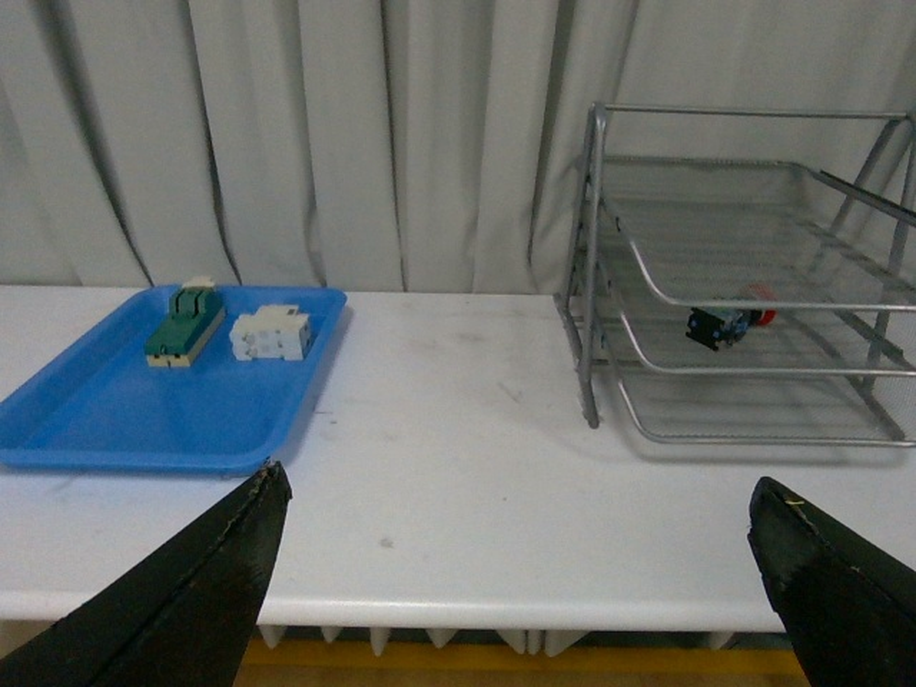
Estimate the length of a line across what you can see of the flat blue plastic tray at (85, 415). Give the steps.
True size ≈ 27.0 cm
Edge pixels: (35, 376), (311, 382)
Size in pixels = √((311 - 35)² + (382 - 376)²) = 276 px
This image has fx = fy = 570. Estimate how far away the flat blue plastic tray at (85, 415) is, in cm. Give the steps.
Depth = focal length · true size / size in pixels = 570 · 27.0 / 276 = 55.8 cm
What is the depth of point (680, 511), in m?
0.448
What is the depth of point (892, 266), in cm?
53.6
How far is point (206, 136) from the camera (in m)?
0.665
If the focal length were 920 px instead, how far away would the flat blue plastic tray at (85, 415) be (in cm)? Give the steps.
Depth = focal length · true size / size in pixels = 920 · 27.0 / 276 = 90.0 cm
